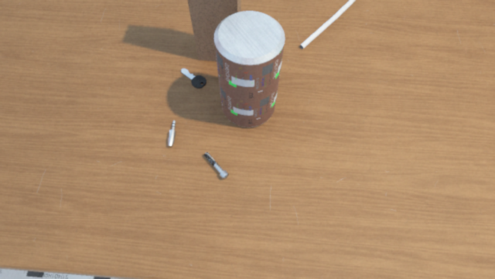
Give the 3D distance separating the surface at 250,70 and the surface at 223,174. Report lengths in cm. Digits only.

12

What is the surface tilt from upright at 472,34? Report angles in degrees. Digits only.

90

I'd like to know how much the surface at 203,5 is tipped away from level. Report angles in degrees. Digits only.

90

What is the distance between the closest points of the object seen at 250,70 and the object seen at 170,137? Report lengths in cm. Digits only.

6

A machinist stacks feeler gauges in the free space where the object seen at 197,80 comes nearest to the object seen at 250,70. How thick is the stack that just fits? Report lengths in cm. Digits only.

3

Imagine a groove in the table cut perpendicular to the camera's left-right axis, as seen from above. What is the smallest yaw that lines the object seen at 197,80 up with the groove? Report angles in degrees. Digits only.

51

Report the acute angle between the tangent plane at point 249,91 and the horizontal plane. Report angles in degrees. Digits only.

90

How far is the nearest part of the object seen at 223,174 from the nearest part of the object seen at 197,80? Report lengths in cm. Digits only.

9

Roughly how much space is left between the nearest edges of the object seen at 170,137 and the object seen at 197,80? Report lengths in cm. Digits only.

5

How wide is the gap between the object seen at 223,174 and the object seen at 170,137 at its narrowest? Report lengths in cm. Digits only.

4

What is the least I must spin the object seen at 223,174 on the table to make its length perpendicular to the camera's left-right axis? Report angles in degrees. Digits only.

41

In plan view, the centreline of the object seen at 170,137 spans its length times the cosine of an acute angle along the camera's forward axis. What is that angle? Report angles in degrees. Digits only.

2

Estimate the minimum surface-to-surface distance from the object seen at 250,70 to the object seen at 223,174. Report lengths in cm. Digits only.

5

